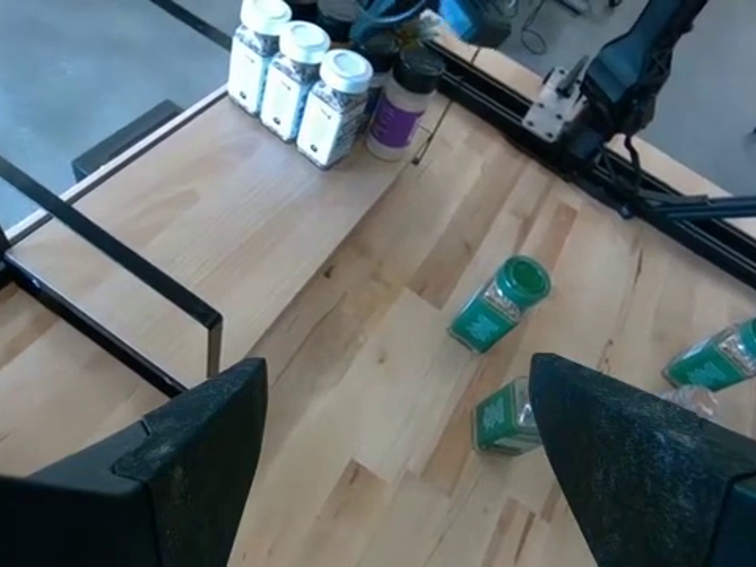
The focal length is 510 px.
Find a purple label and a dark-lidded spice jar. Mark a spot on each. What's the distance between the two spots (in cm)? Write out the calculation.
Purple label: pixel (394, 123), depth ≈ 51.2 cm
Dark-lidded spice jar: pixel (517, 289), depth ≈ 42.6 cm
Gap in the image plane ≈ 19.1 cm
Depth gap = 51.2 - 42.6 = 8.6 cm
Straight-line distance = √(gap in the image plane² + depth gap²) = √(19.1² + 8.6²) = 20.9 cm
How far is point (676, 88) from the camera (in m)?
2.679
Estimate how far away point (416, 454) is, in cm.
44.0
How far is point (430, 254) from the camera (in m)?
0.562
